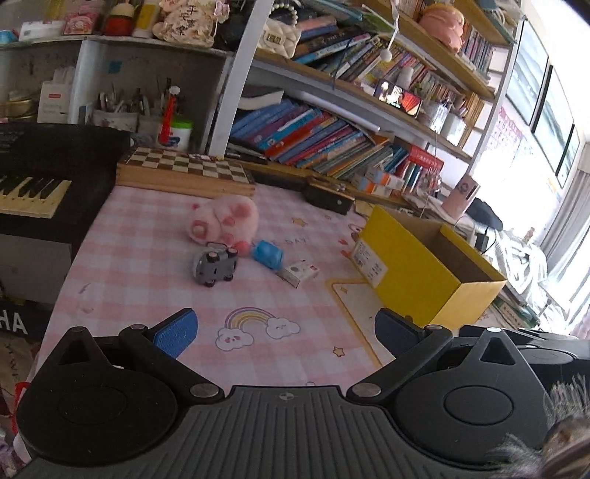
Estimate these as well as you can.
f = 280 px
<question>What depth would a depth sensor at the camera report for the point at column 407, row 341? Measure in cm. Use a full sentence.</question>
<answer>Along the camera's viewing axis, the point at column 407, row 341 is 10.2 centimeters out.</answer>
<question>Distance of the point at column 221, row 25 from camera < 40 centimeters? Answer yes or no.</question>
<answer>No</answer>
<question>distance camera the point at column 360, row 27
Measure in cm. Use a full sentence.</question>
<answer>The distance between the lens and the point at column 360, row 27 is 57.4 centimeters.</answer>
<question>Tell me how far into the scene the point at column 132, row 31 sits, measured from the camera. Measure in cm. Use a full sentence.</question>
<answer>The distance between the lens and the point at column 132, row 31 is 43.4 centimeters.</answer>
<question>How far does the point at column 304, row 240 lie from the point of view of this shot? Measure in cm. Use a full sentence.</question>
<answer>In this image, the depth of the point at column 304, row 240 is roughly 52.1 centimeters.</answer>
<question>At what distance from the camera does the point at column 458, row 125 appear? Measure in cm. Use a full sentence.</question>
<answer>The range from the camera to the point at column 458, row 125 is 76.5 centimeters.</answer>
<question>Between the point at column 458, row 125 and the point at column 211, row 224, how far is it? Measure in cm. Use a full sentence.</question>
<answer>The point at column 458, row 125 lies at a distance from the point at column 211, row 224 of about 90.7 centimeters.</answer>
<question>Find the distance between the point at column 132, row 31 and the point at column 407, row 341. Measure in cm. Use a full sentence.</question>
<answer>The real-world distance between the point at column 132, row 31 and the point at column 407, row 341 is approximately 76.7 centimeters.</answer>
